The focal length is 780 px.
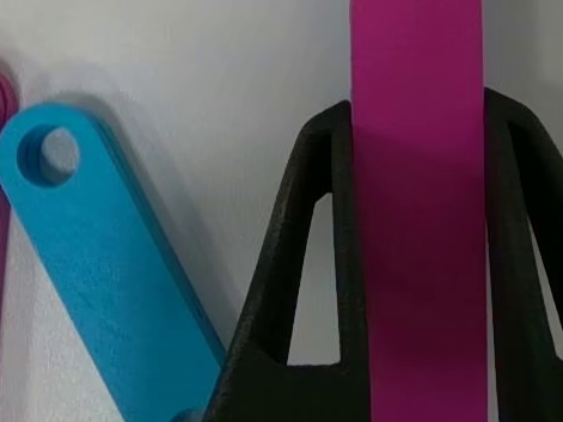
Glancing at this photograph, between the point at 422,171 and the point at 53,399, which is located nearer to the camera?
the point at 422,171

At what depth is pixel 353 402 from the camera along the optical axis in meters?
0.080

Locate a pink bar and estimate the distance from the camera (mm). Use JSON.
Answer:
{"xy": [416, 75], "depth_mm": 110}

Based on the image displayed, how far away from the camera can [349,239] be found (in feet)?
0.328

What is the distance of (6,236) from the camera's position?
0.136 m

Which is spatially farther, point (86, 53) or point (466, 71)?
point (86, 53)

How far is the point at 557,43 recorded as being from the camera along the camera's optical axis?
123 millimetres

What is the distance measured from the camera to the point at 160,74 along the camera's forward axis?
13.2 cm

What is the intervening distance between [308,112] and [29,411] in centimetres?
6.8

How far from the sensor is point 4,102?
0.435 ft

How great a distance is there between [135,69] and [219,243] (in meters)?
0.032

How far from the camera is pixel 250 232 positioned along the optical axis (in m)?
0.131

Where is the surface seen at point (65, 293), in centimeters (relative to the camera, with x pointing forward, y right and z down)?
(12.8, -3.4, 1.3)

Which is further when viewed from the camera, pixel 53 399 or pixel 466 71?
pixel 53 399

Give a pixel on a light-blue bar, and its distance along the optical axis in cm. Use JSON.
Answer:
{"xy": [110, 280], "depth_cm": 12.7}

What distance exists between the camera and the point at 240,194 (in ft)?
0.428

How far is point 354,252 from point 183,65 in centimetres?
5.1

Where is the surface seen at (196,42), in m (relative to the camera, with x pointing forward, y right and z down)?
(0.131, -0.014, -0.028)
